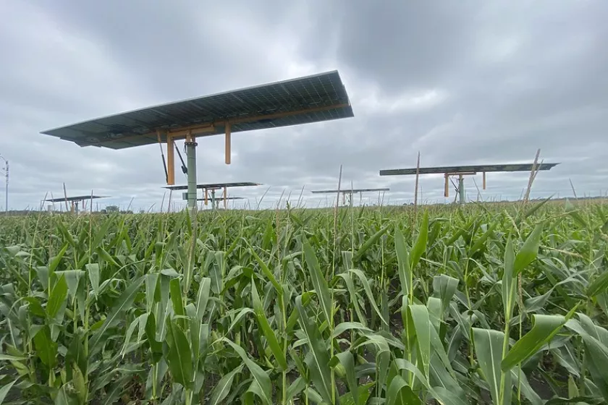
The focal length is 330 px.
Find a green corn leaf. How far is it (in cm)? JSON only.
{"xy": [268, 329], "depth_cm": 205.1}
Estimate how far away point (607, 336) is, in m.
2.010
